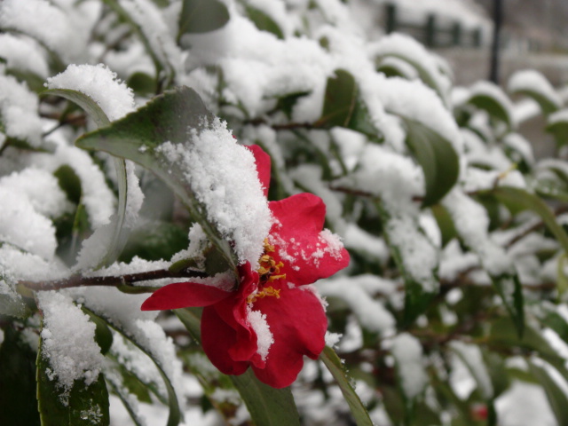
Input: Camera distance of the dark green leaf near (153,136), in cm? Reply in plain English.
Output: The dark green leaf near (153,136) has a depth from the camera of 22.3 centimeters.
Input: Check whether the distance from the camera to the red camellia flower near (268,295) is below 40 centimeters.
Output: Yes.
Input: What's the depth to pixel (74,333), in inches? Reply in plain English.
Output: From the viewpoint of this photo, pixel (74,333) is 10.1 inches away.
